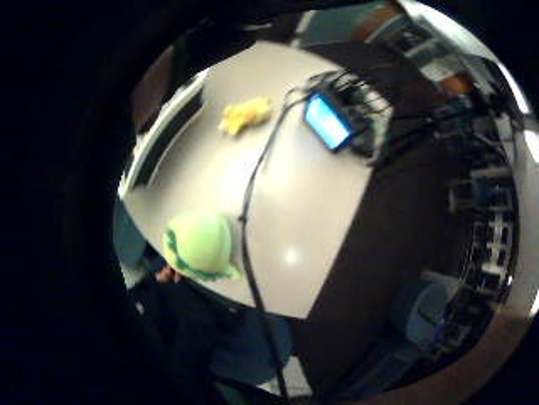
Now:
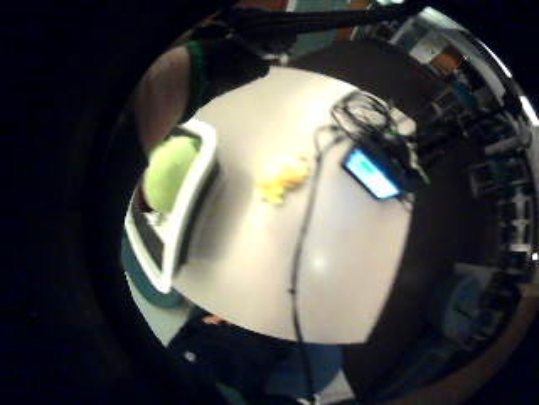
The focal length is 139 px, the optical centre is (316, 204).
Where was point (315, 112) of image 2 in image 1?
[293, 77]
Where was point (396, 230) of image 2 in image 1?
[350, 187]
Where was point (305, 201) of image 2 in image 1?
[262, 137]
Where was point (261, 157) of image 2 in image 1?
[238, 102]
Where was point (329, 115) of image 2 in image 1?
[305, 81]
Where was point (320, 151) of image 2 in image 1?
[288, 104]
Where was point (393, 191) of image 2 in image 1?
[344, 134]
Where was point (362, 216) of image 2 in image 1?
[314, 162]
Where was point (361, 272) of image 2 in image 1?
[304, 219]
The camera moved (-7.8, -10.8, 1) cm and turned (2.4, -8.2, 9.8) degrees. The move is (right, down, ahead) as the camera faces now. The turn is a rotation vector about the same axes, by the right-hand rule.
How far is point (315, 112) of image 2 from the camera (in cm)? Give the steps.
In image 1: (293, 77)
Lens distortion: too large to triangulate
Estimated depth ≈ 30.4 cm
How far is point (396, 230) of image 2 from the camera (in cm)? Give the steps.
In image 1: (350, 187)
Lens distortion: too large to triangulate
Estimated depth ≈ 29.9 cm
